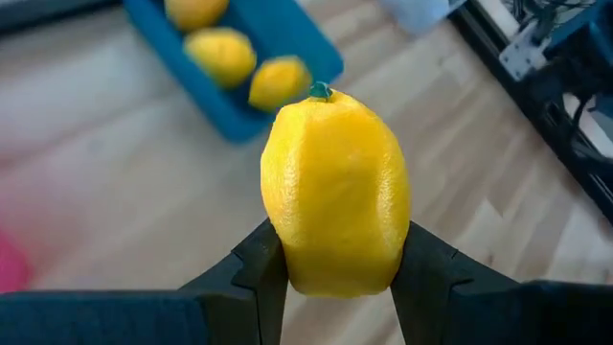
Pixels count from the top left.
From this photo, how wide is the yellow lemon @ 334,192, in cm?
4.1 centimeters
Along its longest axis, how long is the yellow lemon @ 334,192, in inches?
2.3 inches
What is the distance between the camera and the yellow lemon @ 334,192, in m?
0.077 meters
